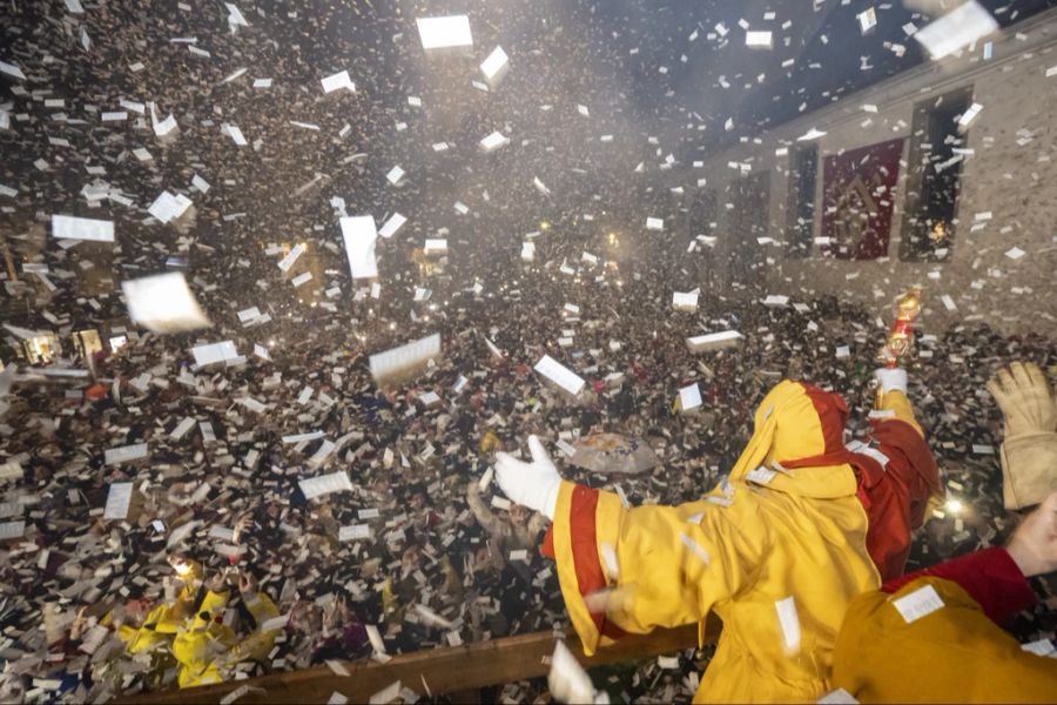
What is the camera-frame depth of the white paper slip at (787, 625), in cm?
146.7
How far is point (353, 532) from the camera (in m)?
3.590
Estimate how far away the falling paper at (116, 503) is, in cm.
365.7
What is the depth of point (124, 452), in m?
3.973
